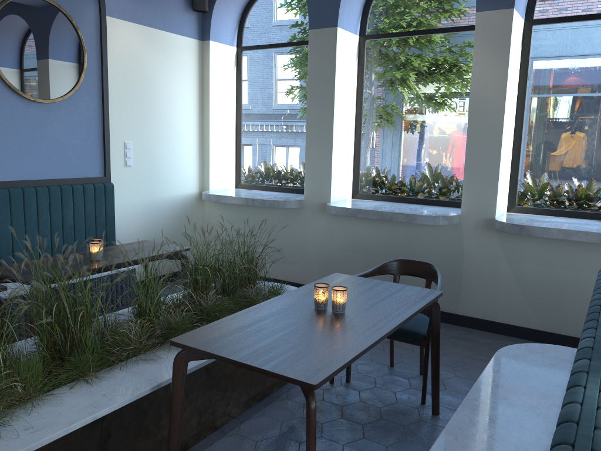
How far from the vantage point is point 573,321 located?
4.17m

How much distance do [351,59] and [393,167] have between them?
1.18 m

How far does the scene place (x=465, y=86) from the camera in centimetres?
488

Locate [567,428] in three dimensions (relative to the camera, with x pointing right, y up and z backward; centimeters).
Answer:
(60, -46, -117)

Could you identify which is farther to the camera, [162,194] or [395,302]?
[162,194]

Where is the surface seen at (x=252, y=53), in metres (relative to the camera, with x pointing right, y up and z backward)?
(-0.56, 2.02, -6.12)

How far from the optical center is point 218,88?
6013mm

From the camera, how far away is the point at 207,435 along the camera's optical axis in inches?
110

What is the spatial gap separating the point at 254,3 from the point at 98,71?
2146 millimetres

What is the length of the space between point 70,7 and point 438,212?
367 centimetres

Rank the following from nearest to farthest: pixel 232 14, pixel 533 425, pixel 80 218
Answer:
pixel 533 425 < pixel 80 218 < pixel 232 14

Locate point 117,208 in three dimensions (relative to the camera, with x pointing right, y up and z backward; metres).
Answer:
(-1.80, 0.16, -5.13)

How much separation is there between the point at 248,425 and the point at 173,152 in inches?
139

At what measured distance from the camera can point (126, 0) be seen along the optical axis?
4.96m

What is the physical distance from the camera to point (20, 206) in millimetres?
4218

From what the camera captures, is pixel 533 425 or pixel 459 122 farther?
pixel 459 122

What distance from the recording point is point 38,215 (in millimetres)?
4361

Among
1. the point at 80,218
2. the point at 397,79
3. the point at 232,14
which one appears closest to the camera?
the point at 80,218

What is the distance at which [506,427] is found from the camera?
6.95ft

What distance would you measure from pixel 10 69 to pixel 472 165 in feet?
12.6

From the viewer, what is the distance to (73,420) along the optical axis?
6.67ft

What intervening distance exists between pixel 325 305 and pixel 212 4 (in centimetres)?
438

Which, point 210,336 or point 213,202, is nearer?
point 210,336
